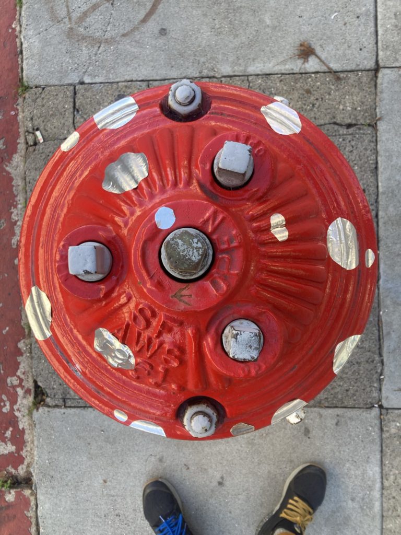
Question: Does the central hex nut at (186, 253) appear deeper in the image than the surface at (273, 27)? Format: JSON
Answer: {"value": false}

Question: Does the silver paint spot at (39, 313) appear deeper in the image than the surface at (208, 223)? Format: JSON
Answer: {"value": true}

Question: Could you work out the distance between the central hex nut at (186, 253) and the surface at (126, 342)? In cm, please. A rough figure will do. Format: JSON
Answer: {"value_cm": 16}

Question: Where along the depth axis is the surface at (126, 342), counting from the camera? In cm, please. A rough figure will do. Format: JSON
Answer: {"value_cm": 61}

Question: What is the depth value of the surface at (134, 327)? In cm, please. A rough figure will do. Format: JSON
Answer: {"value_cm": 59}

